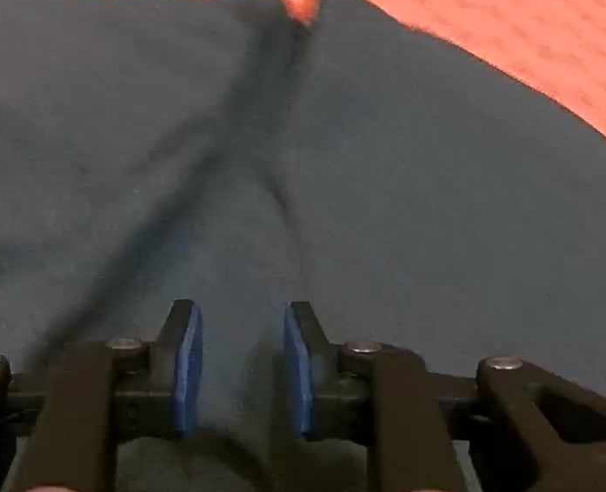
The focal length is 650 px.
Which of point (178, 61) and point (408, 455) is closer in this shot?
point (408, 455)

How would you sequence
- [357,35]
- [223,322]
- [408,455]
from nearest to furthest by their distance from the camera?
[408,455] < [223,322] < [357,35]

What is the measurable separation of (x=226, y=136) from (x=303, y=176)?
0.144 feet

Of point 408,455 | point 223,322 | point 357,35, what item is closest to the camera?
point 408,455

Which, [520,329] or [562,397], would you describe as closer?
[562,397]

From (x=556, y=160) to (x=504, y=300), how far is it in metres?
0.07

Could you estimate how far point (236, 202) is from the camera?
23.7cm

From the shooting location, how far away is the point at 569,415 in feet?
0.26

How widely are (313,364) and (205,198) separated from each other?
150 mm

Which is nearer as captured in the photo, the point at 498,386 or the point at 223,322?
the point at 498,386

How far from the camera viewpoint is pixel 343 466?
192mm

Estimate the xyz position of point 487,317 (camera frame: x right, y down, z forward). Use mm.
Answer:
(62, 25, 214)

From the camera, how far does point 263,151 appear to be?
0.809ft

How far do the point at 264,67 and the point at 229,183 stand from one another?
6.1cm

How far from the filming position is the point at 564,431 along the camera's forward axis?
7.8 cm

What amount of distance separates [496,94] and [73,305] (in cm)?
18.7

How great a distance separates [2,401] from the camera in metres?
0.08

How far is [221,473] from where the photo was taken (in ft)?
0.63

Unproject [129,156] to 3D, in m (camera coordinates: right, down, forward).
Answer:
(-0.068, -0.035, 0.248)

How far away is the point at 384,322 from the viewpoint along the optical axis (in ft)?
0.69

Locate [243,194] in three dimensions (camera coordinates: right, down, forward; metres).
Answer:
(-0.022, -0.019, 0.240)

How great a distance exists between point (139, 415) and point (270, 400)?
0.355 ft

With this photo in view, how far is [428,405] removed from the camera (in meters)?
0.08
